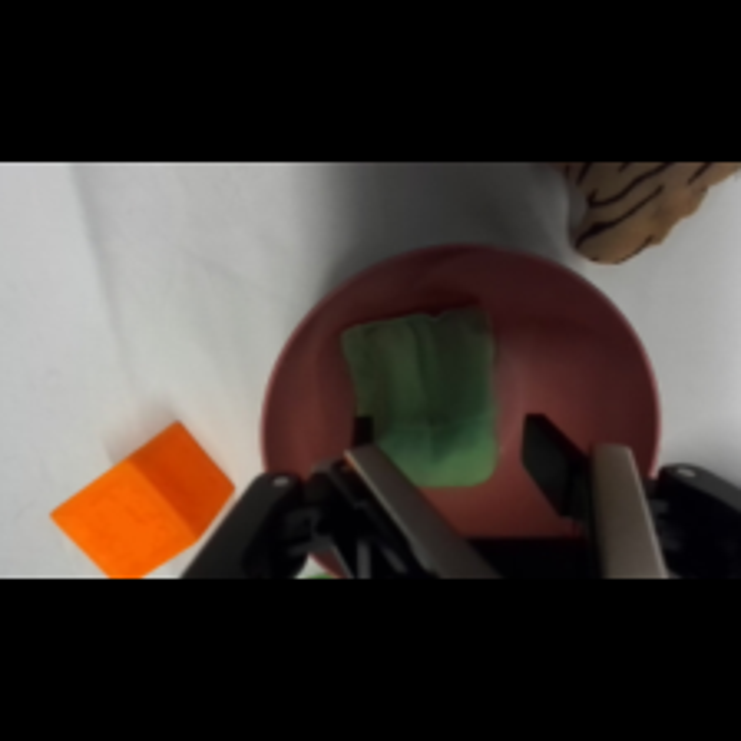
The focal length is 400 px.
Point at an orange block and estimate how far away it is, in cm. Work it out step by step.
Pixel: (147, 504)
Edges: (117, 467), (177, 550)
Apparent size = √((177 - 117)² + (550 - 467)²) = 102 px
Physical size ≈ 5.2 cm
Distance from the camera = focal length × physical size / apparent size = 400 × 5.2 / 102 = 20.4 cm
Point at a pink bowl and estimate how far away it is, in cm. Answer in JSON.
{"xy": [580, 348], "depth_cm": 19.4}
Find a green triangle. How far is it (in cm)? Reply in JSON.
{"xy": [425, 398], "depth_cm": 19.1}
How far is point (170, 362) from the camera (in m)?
0.234
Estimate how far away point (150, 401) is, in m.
0.240
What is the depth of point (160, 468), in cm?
21.2
